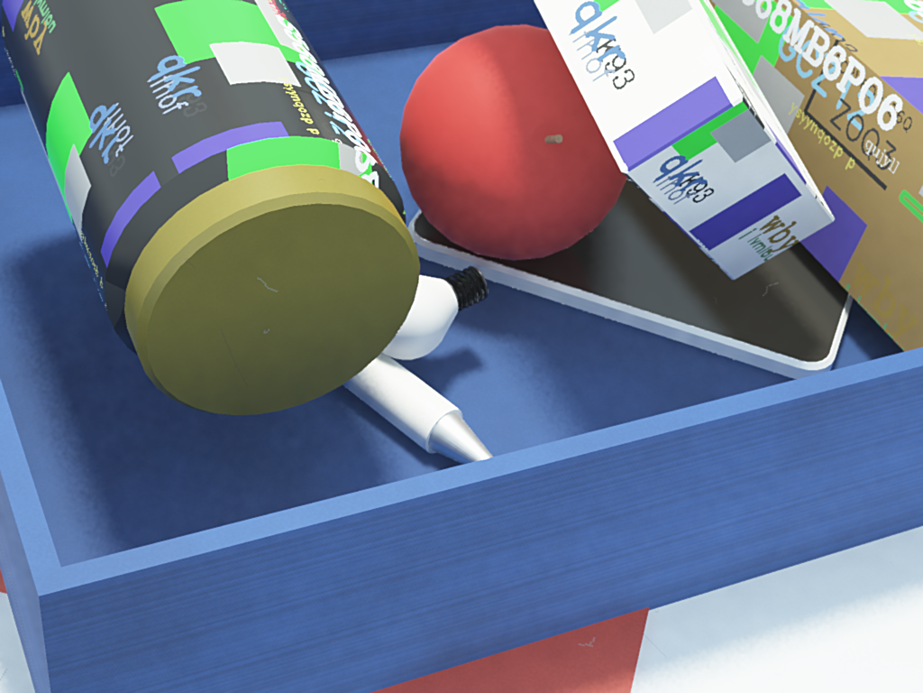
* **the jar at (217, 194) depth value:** 37.2 centimeters.
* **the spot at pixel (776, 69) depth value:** 54.9 centimeters.
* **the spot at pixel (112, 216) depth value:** 38.6 centimeters.
